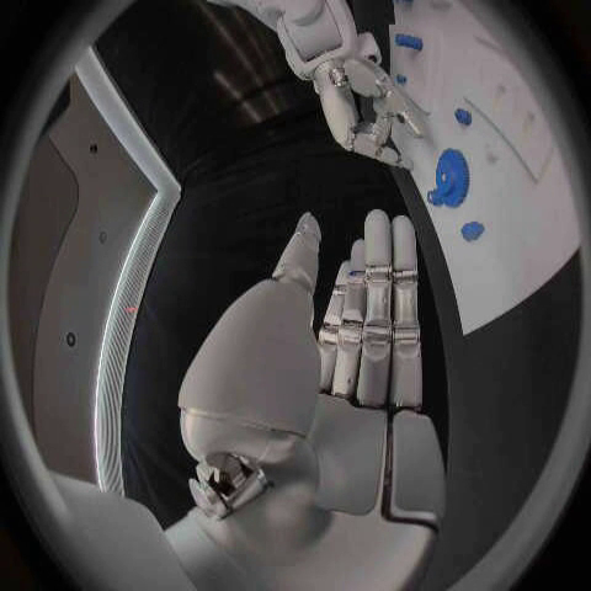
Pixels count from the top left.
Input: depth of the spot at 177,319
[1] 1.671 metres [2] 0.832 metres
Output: 2
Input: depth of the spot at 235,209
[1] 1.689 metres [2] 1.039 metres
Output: 2
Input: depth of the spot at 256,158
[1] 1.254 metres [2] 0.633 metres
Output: 1
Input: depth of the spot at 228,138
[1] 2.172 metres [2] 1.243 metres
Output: 2
